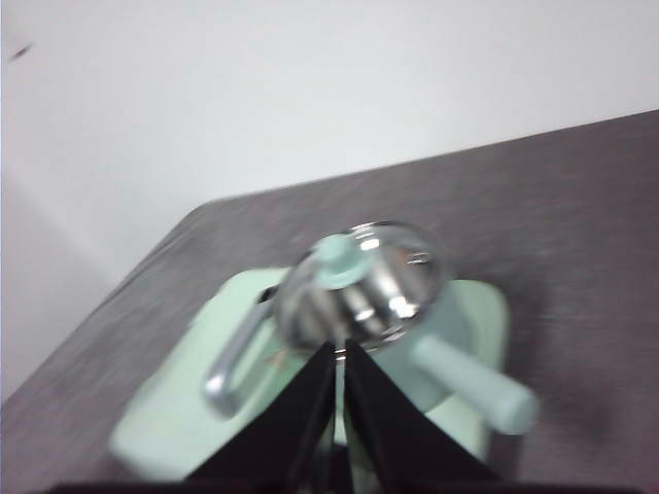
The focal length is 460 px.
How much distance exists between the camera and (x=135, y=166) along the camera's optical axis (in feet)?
3.77

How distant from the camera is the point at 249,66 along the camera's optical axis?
2.754ft

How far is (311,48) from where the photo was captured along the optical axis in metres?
0.77

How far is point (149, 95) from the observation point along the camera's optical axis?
3.198ft

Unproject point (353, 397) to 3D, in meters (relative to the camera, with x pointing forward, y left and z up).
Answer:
(0.104, -0.004, -0.034)

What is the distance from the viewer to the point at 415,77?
29.01 inches

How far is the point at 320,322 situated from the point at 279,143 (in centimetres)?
59.7

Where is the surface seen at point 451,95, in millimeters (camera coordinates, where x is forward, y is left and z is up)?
(734, -179, 237)

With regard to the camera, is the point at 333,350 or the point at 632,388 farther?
the point at 632,388

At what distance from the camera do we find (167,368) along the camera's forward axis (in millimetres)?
506

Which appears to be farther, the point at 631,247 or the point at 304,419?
the point at 631,247

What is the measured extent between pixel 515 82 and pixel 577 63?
0.08 m

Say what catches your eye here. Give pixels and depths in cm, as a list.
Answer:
- lid (366, 281): 37.6 cm

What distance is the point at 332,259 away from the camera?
37.6cm

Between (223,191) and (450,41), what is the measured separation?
61.6 centimetres

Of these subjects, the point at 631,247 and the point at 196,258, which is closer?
the point at 631,247

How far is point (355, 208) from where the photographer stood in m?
0.79

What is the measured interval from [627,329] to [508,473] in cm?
16.7
